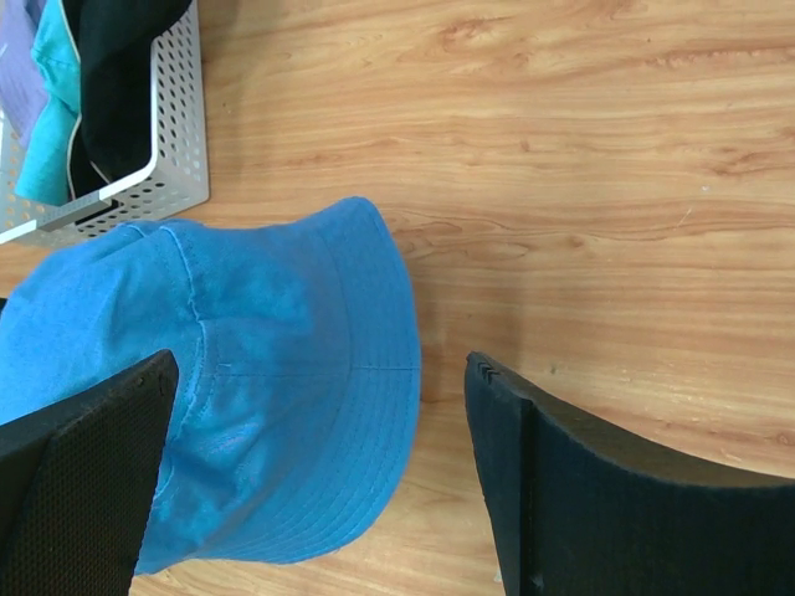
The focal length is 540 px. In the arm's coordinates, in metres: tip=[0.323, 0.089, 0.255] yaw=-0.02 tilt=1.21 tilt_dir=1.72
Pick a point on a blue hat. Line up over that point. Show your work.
Blue hat: pixel (276, 304)
Going straight down, the gripper lands at: (481, 424)
Error right in the image ~ -0.050 m
Error up in the image ~ 0.039 m
Image right, in the arm's axes = (cos(yaw), sin(yaw)) = (cos(-0.02), sin(-0.02)) = (1.000, -0.020)
Image up, in the arm's axes = (-sin(yaw), cos(yaw)) = (0.020, 1.000)
Move = error right * image right + error up * image up = -0.050 * (1.000, -0.020) + 0.039 * (0.020, 1.000) = (-0.049, 0.040) m
New position = tip + move = (0.323, 0.089) + (-0.049, 0.040) = (0.274, 0.129) m
Length of the move = sqrt((-0.049)**2 + 0.040**2) = 0.063 m
Lined up to begin with (within 0.02 m)? 0.063 >= 0.02, so no
